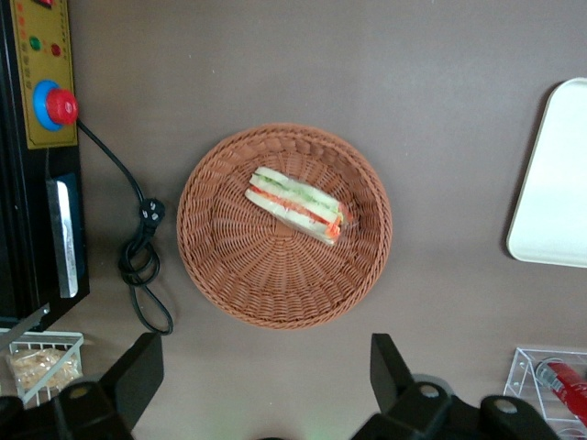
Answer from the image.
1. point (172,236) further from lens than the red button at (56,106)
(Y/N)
Y
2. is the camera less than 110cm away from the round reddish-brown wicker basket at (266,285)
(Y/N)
Y
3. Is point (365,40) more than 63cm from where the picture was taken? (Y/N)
N
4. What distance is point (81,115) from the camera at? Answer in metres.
0.494m
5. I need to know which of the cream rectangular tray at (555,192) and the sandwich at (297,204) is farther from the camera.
the cream rectangular tray
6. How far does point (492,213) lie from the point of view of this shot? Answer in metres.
0.537m
